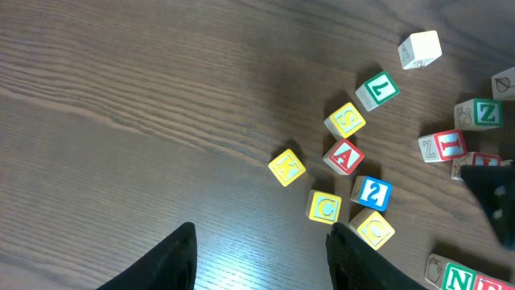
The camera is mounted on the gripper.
> Is the block at (419, 48) less than 69 cm from the gripper's fingertips?
Yes
> Determine whether the yellow cube at (286, 167) is within 38 cm of the end-effector fingertips.
Yes
